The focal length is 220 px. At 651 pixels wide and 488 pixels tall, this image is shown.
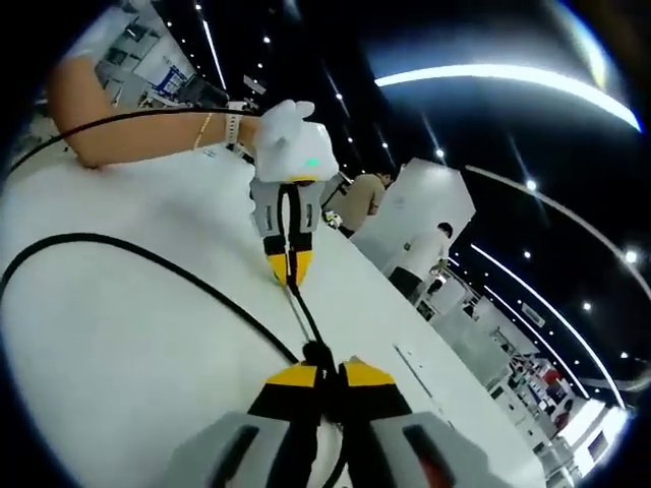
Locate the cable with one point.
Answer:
(153, 254)

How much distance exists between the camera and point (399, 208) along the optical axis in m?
3.080

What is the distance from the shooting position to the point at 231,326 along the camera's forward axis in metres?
0.152

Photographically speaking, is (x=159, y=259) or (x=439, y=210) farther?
(x=439, y=210)

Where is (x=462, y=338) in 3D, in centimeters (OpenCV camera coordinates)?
(65.1, 38.2, 84.0)

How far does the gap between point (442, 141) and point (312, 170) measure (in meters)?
3.693

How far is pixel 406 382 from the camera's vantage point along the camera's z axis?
10.40 inches

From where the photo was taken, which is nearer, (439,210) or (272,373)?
(272,373)

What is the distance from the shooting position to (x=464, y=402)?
32.6 centimetres

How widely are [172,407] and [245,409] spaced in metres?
0.046

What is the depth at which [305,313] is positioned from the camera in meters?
0.232

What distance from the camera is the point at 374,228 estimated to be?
10.717ft

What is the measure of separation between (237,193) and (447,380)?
27.04 inches

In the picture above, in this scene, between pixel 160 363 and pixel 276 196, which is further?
pixel 276 196

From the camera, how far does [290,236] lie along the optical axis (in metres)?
0.256

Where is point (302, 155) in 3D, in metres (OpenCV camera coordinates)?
(-0.021, -0.086, 0.160)

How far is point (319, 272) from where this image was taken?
43.3 centimetres

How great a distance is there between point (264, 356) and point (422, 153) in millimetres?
4346
